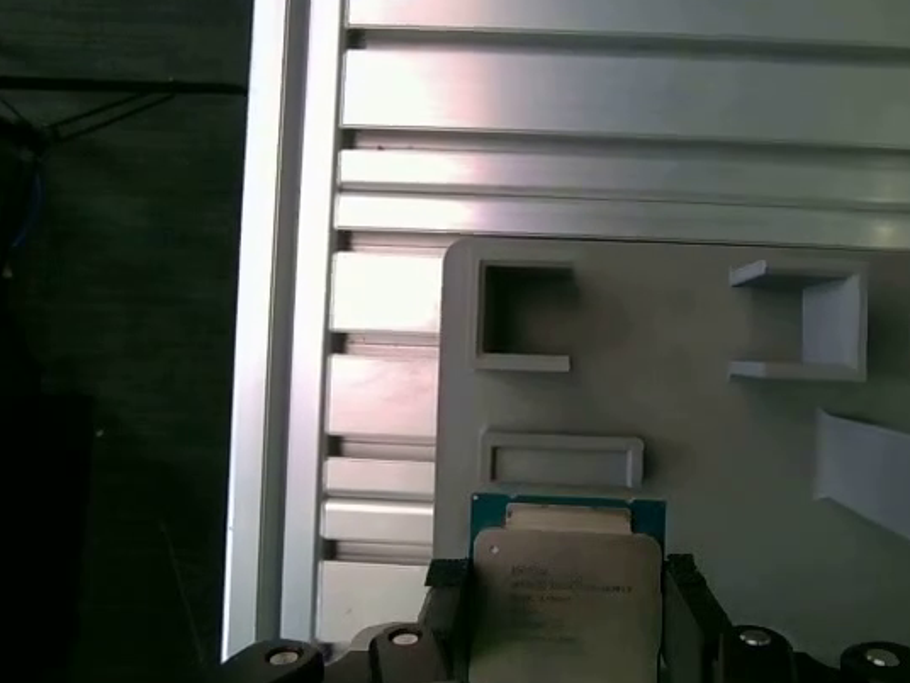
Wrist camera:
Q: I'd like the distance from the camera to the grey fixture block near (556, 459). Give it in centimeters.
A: 24.2
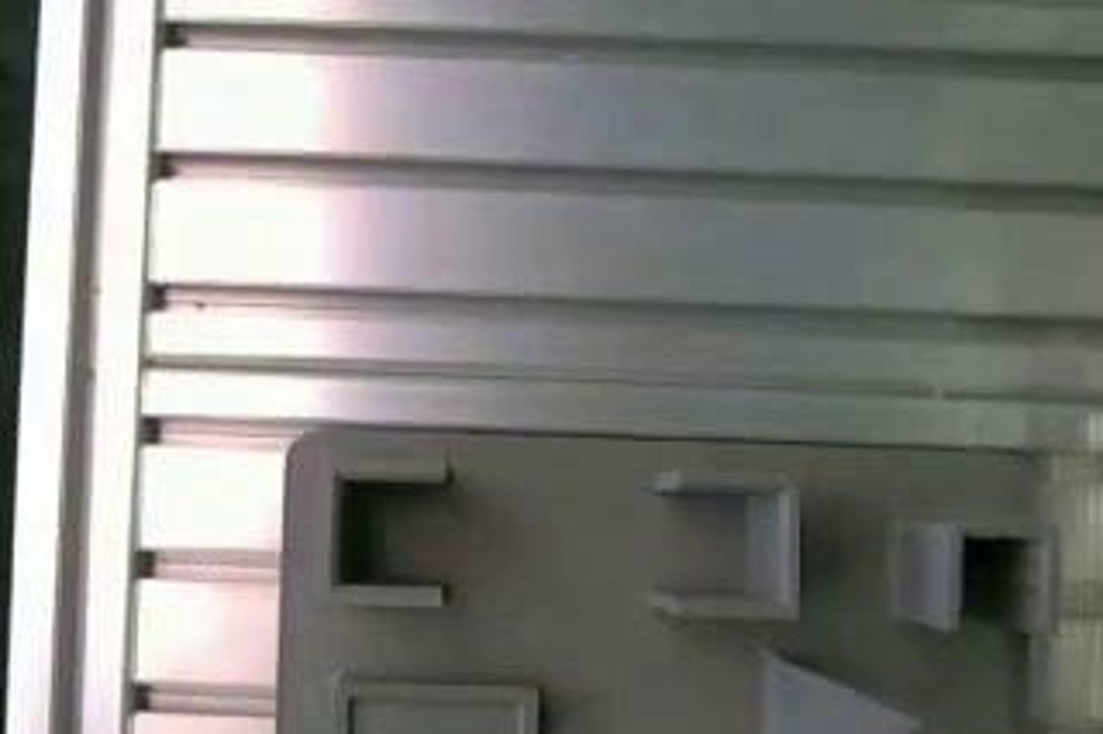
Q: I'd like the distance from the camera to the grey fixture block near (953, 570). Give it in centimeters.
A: 35.7
